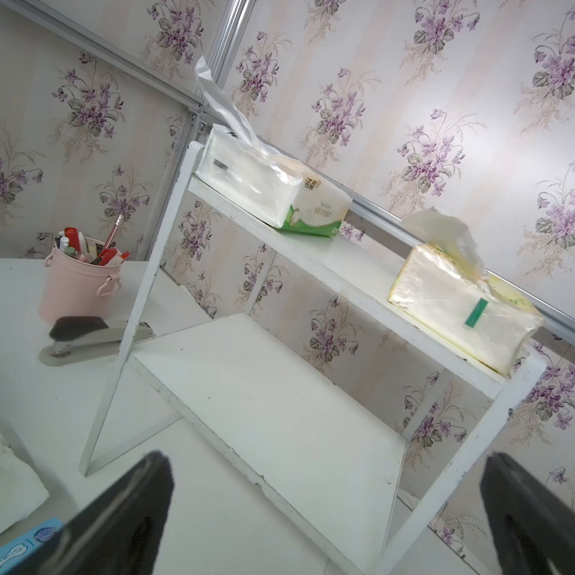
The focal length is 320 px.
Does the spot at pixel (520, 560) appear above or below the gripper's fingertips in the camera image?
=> Below
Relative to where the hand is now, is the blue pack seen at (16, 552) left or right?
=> Left
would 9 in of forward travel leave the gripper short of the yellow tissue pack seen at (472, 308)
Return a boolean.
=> False
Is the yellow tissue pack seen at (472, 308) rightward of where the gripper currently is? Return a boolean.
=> True
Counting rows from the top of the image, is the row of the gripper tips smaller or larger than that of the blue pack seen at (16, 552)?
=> Smaller
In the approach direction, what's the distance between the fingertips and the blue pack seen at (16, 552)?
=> 6.7 cm
